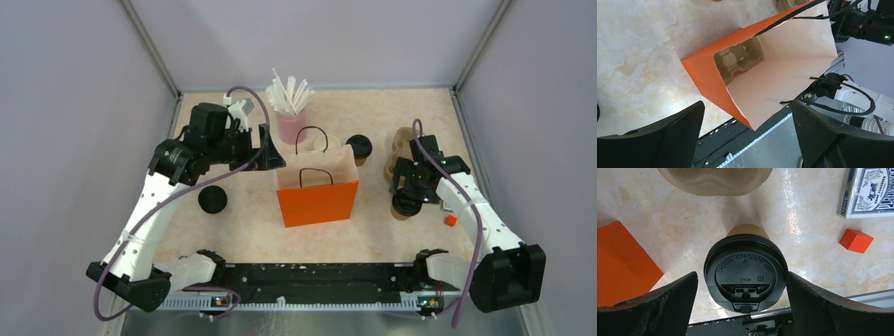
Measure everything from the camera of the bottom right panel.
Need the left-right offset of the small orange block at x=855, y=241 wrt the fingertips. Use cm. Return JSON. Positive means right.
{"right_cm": 15.6}
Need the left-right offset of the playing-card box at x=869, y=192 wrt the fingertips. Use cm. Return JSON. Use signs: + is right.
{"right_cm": 15.5}
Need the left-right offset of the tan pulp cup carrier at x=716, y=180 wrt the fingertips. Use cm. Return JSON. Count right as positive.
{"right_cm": -2.1}
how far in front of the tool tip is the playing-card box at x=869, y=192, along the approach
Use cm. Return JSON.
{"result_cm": 9.4}
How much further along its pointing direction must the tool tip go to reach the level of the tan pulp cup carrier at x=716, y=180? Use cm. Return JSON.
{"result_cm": 5.4}
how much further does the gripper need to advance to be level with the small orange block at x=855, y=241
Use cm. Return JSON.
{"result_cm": 6.5}
